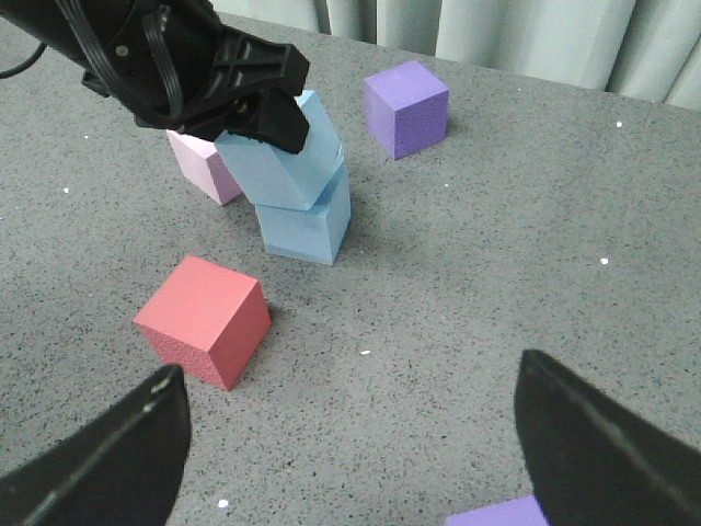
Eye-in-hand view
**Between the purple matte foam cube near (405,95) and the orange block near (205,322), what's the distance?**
Just about 28.0 centimetres.

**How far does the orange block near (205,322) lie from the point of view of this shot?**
About 35.4 centimetres from the camera.

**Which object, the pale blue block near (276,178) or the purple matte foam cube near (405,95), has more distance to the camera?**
The purple matte foam cube is farther.

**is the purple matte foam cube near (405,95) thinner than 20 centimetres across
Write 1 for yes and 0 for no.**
1

